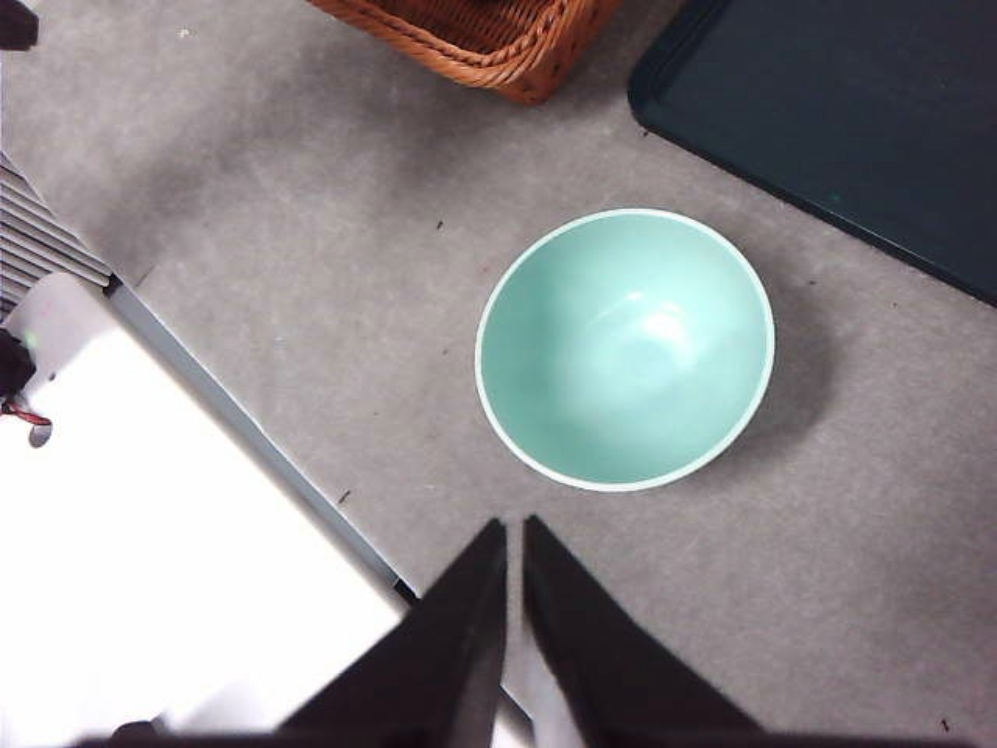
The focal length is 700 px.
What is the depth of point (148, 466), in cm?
41.0
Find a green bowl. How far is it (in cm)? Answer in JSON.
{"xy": [625, 349], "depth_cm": 33.8}
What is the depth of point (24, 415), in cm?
45.1
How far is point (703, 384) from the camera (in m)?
0.316
